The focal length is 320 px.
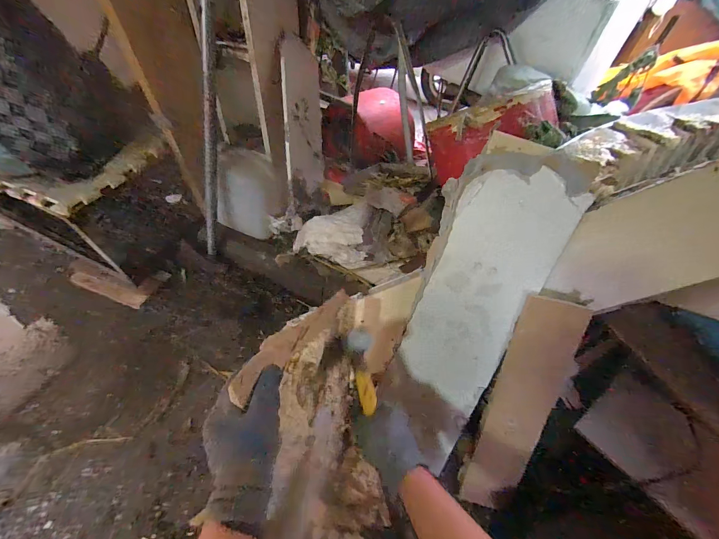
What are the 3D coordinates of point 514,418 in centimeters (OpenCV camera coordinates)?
(30.8, 29.6, 63.1)

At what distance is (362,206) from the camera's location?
83.0 cm

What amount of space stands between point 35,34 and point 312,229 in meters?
0.684

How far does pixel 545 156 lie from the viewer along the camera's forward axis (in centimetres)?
52.1

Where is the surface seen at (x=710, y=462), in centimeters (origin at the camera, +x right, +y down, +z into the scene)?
(57.9, 31.9, 52.5)

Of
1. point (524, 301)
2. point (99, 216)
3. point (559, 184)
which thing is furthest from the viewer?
point (99, 216)

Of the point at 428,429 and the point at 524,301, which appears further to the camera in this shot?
the point at 428,429

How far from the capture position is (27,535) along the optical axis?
0.615 metres

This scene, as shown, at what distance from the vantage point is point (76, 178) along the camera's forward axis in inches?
29.75

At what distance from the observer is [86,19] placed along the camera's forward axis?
80.8 centimetres

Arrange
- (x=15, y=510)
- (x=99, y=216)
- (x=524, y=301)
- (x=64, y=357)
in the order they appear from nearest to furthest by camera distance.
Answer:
(x=524, y=301), (x=15, y=510), (x=64, y=357), (x=99, y=216)

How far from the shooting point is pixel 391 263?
0.863 m

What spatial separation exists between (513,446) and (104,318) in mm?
1130

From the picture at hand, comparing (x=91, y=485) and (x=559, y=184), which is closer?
(x=559, y=184)

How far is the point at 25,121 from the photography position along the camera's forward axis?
67.9cm

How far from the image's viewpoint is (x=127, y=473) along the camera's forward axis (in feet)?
2.317

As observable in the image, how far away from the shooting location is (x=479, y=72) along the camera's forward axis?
92.1 cm

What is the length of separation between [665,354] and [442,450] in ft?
1.548

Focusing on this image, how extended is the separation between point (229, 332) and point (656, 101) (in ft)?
5.241

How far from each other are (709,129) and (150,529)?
1.378 m

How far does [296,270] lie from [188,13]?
702mm

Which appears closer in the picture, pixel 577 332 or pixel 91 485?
pixel 577 332

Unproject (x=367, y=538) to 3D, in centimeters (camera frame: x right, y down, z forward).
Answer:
(1.5, 54.9, 64.8)
